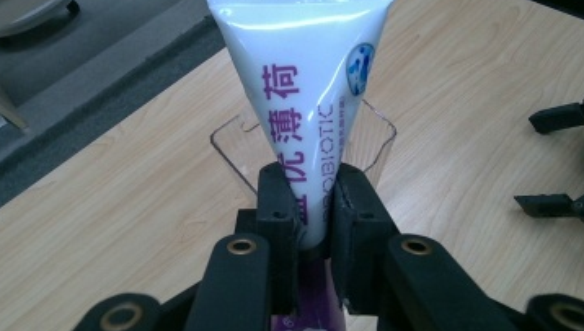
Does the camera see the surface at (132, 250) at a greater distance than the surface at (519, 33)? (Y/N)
N
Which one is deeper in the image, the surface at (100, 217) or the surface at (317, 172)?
the surface at (100, 217)
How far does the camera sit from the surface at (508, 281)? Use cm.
29.8 centimeters
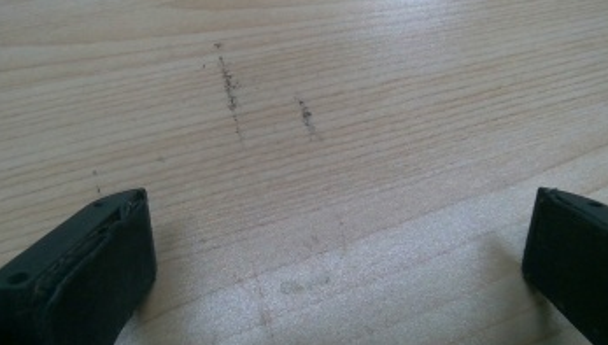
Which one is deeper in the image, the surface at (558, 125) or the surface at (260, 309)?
the surface at (558, 125)
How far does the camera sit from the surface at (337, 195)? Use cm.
10.6 centimeters
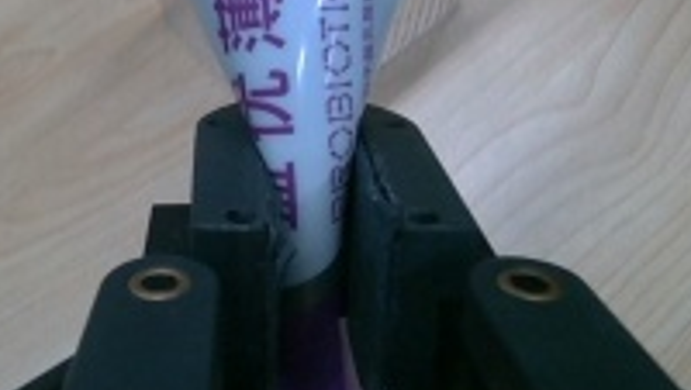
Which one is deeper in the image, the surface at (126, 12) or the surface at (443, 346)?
the surface at (126, 12)
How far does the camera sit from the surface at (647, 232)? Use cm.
27.6 centimeters
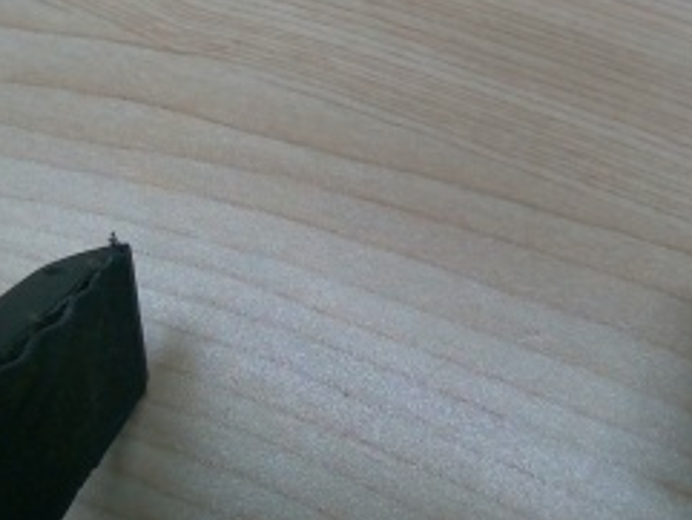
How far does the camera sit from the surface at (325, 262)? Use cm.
10.7 centimeters
